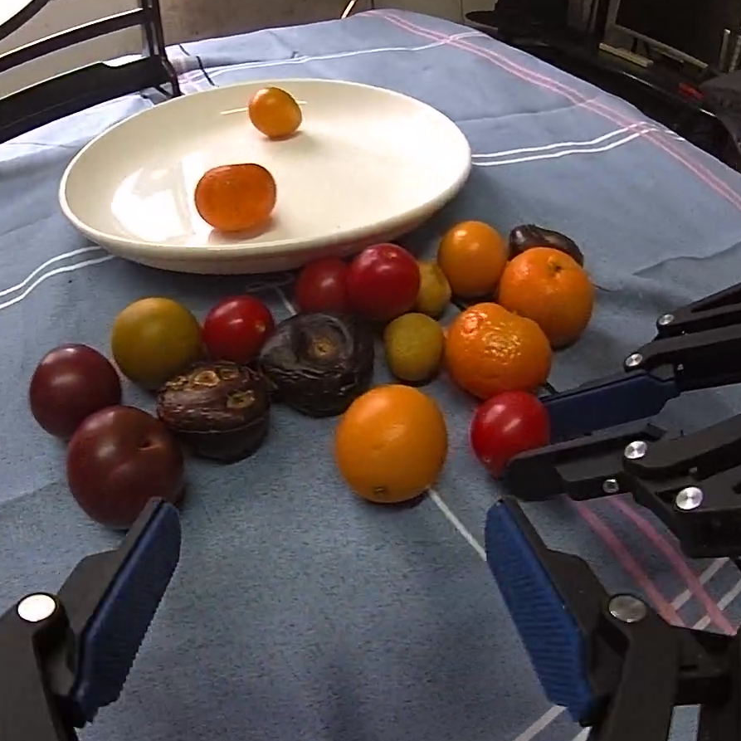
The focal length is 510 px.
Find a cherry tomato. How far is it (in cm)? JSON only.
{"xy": [511, 424], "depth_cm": 16.4}
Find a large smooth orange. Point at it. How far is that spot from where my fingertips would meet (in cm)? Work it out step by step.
Where the fingertips would meet: pixel (330, 509), depth ≈ 13.1 cm
Large smooth orange: pixel (391, 443), depth ≈ 15.9 cm
Forward = object depth − fingertip depth = 15.9 − 13.1 = 2.8 cm
Right of the fingertips ≈ 1.9 cm
Down from the fingertips ≈ -1.4 cm
Distance = √(forward² + right² + down²) = √(2.8² + 1.9² + (-1.4)²) = 3.7 cm
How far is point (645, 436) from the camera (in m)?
0.128
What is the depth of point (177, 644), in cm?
14.2
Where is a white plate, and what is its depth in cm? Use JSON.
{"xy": [372, 162], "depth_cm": 32.6}
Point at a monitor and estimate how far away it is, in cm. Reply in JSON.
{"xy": [677, 8], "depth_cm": 90.2}
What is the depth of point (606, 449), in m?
0.138
